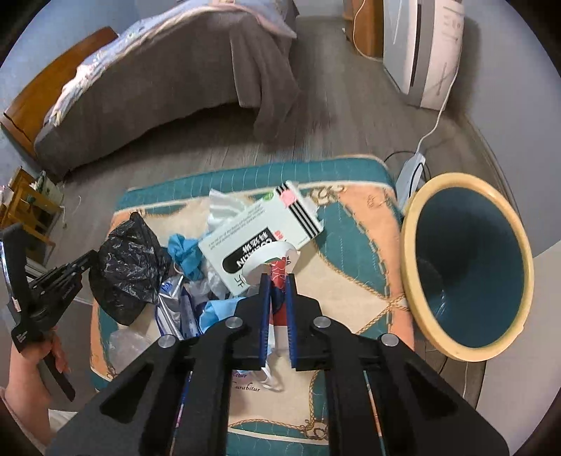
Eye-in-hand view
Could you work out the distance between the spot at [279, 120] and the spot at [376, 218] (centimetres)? Around 59.1 centimetres, point to point.
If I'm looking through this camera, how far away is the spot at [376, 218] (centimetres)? 25.6 centimetres or so.
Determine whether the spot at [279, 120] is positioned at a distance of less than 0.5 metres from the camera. No.
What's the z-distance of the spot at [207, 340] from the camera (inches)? About 2.6 inches.
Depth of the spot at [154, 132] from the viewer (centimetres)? The spot at [154, 132] sits about 92.4 centimetres away.
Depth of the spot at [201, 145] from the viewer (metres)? 0.774 metres.
